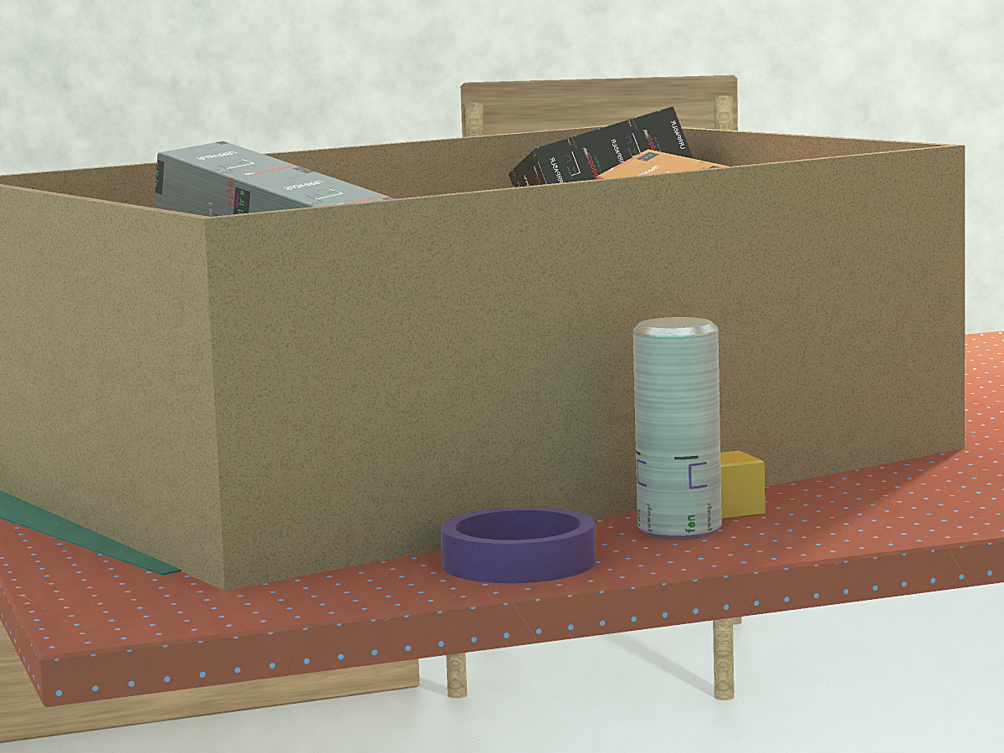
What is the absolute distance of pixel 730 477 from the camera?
151.9cm

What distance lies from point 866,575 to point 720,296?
0.239 metres

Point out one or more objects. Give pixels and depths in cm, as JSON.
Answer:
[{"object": "can", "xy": [677, 427], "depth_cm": 145.8}]

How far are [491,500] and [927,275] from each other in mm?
389

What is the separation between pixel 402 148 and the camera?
1.876m

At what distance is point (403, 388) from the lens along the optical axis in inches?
56.77

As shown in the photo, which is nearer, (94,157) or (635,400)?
(635,400)

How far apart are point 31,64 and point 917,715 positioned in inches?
82.41

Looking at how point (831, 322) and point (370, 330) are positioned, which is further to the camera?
point (831, 322)

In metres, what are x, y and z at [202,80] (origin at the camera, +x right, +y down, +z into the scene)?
(-0.547, -0.539, 4.303)

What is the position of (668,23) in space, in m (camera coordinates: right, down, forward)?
(0.295, -0.624, 4.178)

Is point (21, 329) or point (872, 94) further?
point (872, 94)

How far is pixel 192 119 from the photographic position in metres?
4.318

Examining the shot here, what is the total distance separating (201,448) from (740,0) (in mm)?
2911

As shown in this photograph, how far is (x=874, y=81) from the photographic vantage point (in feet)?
13.615

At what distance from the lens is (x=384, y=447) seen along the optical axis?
1.440 meters

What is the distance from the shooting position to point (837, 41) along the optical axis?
4146 millimetres

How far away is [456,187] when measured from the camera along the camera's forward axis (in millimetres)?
1909
